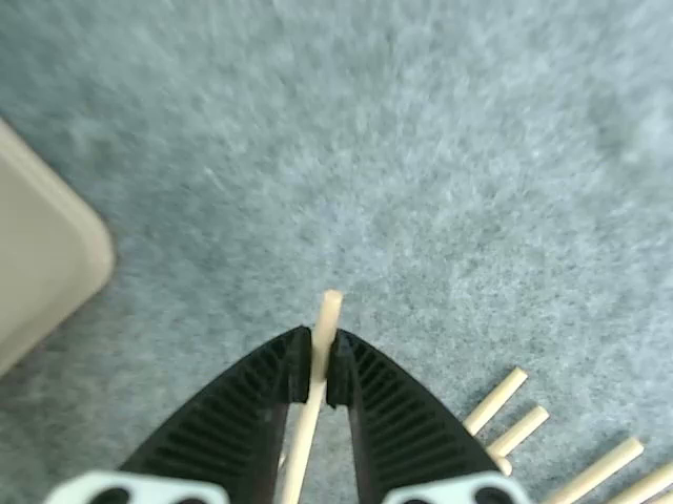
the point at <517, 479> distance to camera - 172 mm
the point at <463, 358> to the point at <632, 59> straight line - 98 mm
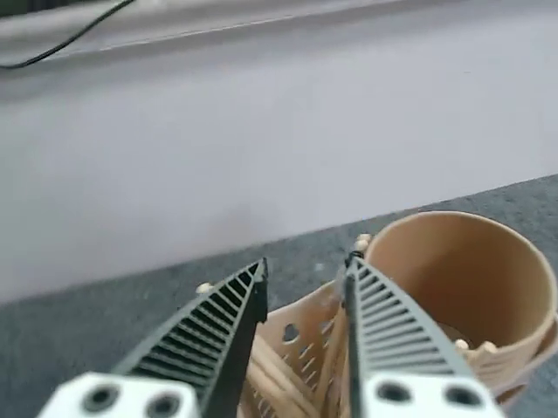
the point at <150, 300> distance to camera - 410 mm
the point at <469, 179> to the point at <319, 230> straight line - 191 mm
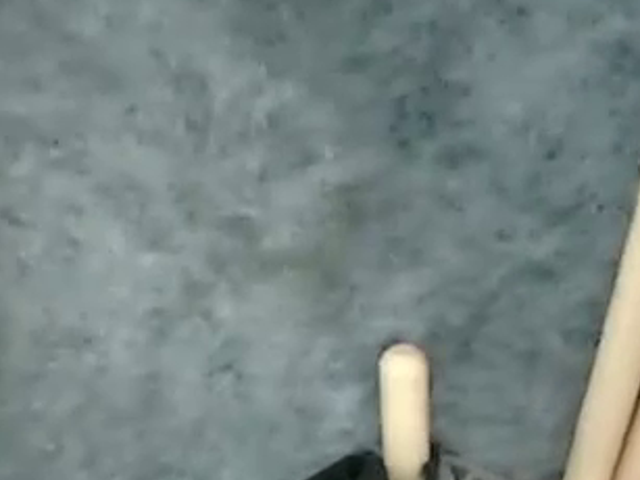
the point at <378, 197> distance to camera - 99 mm
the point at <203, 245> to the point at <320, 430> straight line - 26 mm
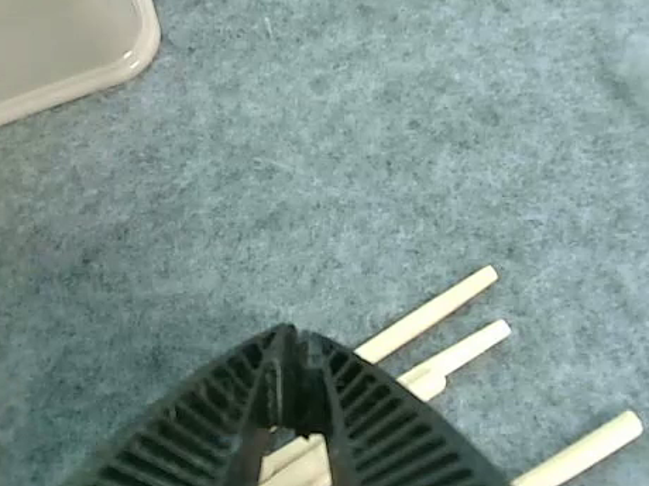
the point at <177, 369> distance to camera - 174 mm
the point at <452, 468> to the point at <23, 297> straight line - 148 mm
